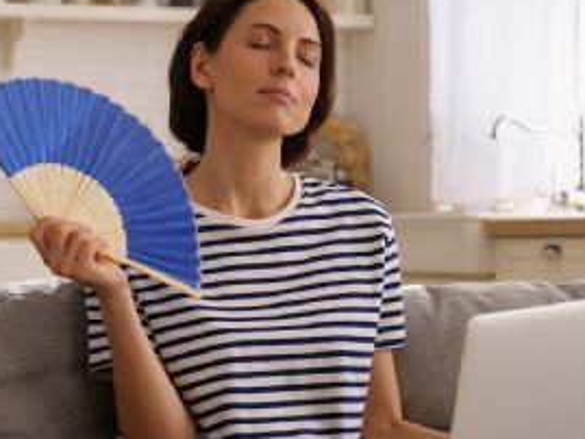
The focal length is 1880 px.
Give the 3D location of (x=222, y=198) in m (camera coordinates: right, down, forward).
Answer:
(-0.09, -0.03, 2.46)

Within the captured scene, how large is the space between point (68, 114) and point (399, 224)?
3.12 meters

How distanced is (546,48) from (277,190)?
310 centimetres

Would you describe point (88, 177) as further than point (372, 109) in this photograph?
No

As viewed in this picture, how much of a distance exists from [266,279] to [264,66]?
28 centimetres

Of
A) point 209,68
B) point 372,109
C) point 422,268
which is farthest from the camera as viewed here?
point 372,109

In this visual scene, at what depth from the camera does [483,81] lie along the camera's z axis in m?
5.61

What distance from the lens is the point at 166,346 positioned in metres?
2.35

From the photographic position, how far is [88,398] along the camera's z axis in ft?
7.98

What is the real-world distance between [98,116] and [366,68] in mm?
4496

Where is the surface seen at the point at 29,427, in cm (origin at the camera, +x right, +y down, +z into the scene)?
(-33, 26, 241)

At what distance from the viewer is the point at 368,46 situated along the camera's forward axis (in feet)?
21.6

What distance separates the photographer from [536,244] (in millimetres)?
4531

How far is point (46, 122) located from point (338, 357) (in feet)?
1.64

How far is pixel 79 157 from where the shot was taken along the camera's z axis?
7.08 ft

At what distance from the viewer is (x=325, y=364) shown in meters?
2.36

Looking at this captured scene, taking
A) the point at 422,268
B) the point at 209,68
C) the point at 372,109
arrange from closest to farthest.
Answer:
the point at 209,68 < the point at 422,268 < the point at 372,109

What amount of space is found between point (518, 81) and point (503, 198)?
0.35 m

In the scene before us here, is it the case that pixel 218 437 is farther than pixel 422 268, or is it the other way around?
pixel 422 268

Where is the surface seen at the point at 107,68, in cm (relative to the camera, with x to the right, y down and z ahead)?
(-63, -51, 642)

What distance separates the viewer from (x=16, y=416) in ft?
7.89

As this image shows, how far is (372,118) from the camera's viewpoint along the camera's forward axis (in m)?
6.58
